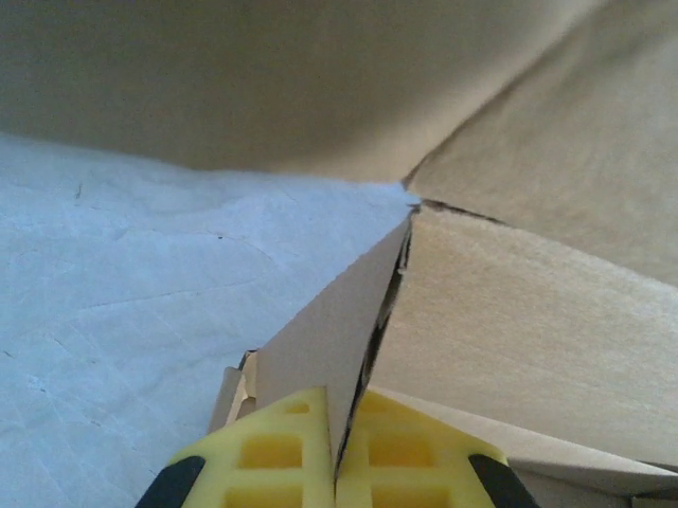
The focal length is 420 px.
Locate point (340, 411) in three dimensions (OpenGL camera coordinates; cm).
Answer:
(0.1, -2.9, -7.7)

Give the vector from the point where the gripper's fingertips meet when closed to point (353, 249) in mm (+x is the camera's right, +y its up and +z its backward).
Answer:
(14, 40, -220)

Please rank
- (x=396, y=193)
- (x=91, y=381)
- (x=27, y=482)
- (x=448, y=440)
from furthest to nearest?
(x=396, y=193), (x=91, y=381), (x=27, y=482), (x=448, y=440)

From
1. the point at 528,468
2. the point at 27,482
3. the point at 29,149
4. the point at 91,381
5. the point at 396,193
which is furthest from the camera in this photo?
the point at 396,193

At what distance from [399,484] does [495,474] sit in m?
0.014

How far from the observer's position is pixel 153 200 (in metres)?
0.285

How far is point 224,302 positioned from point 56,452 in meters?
0.113

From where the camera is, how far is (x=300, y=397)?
3.29 inches

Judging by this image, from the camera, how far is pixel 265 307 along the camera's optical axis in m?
0.271

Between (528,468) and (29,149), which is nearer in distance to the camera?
(528,468)

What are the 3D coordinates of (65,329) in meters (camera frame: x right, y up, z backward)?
(-0.150, -0.042, -0.230)

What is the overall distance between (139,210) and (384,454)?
10.18 inches

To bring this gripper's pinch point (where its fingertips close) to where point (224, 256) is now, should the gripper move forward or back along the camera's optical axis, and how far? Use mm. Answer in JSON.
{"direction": "forward", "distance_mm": 187}

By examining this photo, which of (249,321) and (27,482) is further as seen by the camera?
(249,321)

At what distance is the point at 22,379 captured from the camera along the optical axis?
213 millimetres

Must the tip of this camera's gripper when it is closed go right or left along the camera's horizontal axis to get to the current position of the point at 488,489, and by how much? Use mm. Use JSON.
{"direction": "right", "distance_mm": 20}

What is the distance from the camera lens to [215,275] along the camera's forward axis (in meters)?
0.271

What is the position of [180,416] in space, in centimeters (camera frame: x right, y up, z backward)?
(-8.3, -8.8, -22.6)

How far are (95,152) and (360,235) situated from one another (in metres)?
0.199

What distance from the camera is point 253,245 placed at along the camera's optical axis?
0.291m

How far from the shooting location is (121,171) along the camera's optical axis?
28.9cm

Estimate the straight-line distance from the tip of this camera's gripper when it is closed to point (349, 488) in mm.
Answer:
38

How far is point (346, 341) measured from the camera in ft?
0.276

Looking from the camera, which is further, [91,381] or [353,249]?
[353,249]

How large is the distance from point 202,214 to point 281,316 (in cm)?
9.2

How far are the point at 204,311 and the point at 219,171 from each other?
11.1 centimetres

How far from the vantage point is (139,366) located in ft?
0.761
